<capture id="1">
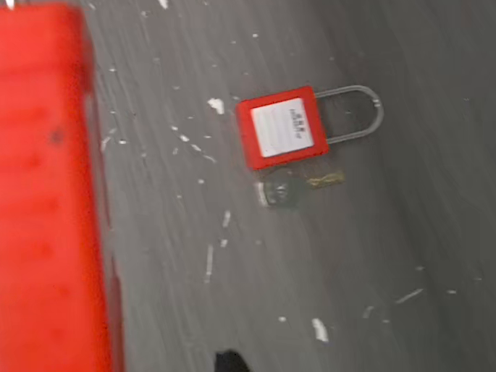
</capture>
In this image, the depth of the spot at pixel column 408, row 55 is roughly 33.0 cm.
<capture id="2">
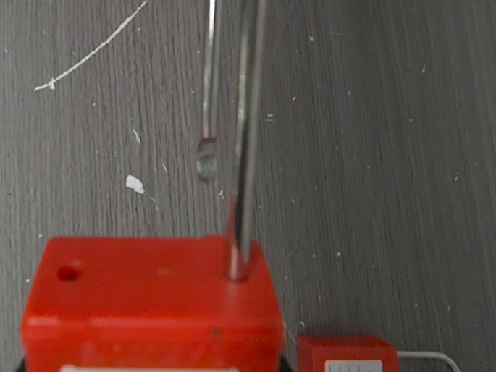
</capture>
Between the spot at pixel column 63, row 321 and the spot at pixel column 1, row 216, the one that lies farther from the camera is the spot at pixel column 1, row 216.
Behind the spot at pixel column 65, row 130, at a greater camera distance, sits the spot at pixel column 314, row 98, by 4.0 cm.
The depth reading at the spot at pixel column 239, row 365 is 7.7 cm.
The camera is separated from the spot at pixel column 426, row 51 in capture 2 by 31.2 cm.
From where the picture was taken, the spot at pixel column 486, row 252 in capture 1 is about 33.6 cm away.
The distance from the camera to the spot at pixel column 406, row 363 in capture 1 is 32.5 cm.
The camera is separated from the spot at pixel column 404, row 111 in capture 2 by 30.8 cm.
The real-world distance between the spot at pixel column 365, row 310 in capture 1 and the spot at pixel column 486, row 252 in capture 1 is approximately 8.0 cm.
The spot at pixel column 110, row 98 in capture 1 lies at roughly 29.2 cm from the camera.
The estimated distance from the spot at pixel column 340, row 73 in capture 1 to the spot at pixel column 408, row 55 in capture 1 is 4.6 cm.
